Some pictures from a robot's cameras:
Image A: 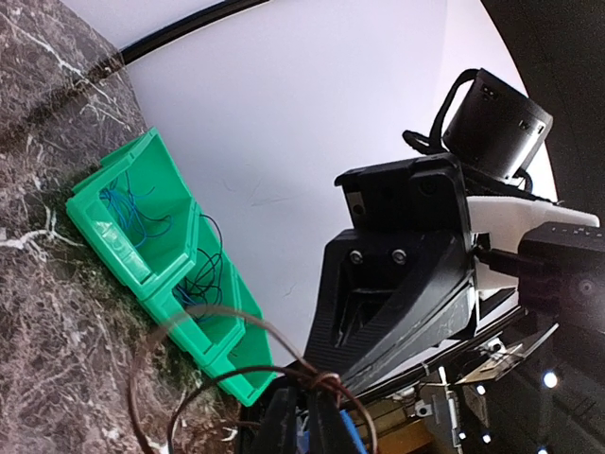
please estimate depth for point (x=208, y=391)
Around 38.4 cm.
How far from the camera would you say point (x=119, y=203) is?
Around 35.9 cm.
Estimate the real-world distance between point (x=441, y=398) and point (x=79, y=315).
Around 86.8 cm.
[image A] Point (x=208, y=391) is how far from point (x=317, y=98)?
Around 60.4 cm.
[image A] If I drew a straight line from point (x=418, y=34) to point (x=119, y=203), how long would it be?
Around 75.7 cm.
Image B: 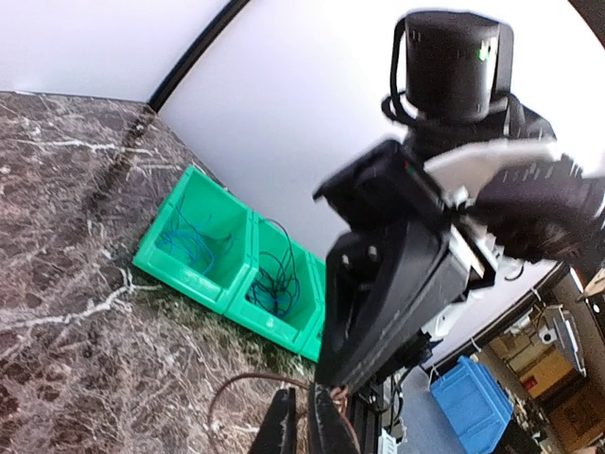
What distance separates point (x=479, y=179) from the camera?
Around 12.7 cm.
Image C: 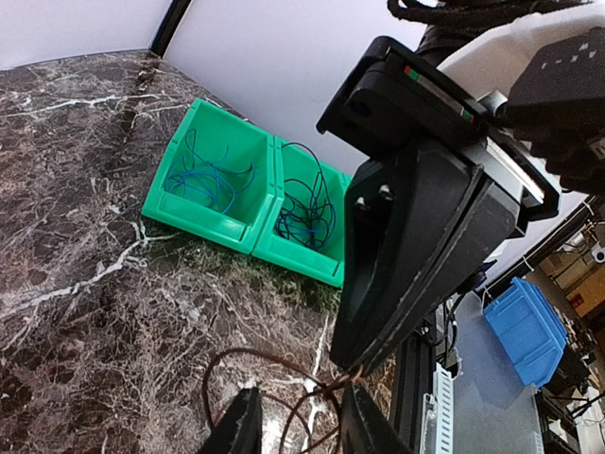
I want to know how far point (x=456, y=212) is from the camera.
Around 9.1 cm.
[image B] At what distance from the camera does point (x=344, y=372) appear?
Around 12.1 cm.
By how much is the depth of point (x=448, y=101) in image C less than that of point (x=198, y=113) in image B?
65.3 cm.
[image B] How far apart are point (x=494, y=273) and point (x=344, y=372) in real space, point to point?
Around 10.2 cm.
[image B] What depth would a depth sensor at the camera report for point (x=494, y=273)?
Around 15.4 cm.
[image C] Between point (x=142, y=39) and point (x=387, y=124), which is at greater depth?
Point (x=142, y=39).
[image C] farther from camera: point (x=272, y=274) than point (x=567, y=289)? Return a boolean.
False
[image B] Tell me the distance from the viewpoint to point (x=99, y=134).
Around 45.8 cm.
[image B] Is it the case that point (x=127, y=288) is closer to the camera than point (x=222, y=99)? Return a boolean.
True
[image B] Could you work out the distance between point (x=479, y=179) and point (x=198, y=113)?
Around 74.6 cm.
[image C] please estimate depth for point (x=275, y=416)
Around 25.4 cm.
